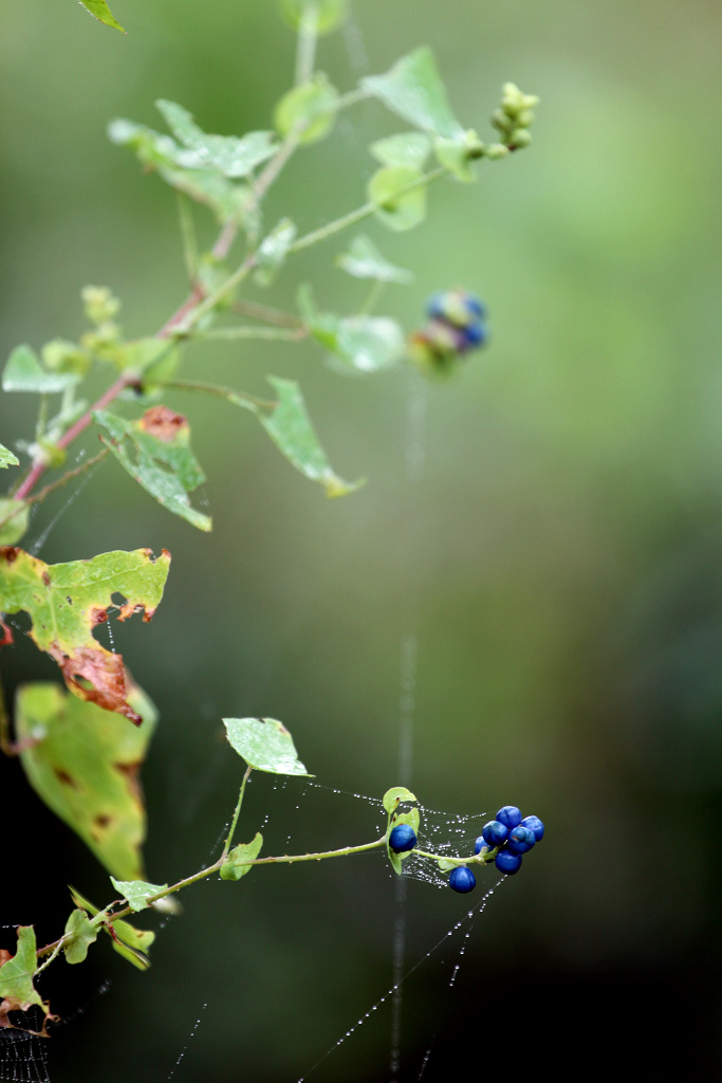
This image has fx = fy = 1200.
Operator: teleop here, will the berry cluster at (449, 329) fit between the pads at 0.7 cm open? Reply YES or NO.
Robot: NO
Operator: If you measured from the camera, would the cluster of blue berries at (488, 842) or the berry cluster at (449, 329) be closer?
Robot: the berry cluster
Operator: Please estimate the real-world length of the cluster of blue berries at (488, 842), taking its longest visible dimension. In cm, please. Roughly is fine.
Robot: 4 cm
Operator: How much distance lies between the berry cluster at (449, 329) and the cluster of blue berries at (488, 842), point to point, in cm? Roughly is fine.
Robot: 13 cm
